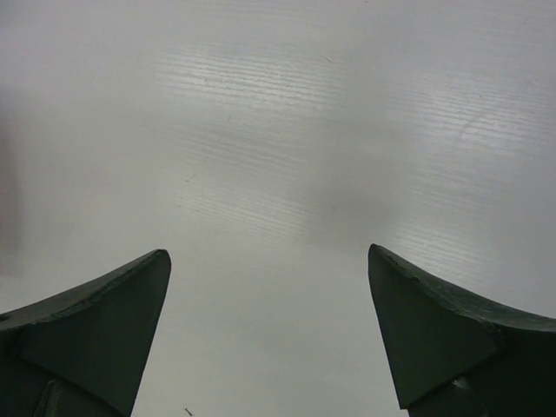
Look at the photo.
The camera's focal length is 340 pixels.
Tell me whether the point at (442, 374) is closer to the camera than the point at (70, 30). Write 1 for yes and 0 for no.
1

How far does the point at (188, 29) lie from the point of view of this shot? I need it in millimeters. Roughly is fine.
254 mm

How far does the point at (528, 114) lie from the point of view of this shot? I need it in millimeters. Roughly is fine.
213 mm

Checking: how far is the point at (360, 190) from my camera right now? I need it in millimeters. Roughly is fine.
255 mm

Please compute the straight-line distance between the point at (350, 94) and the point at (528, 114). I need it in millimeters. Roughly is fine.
112 mm

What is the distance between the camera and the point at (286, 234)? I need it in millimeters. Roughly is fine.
282 mm

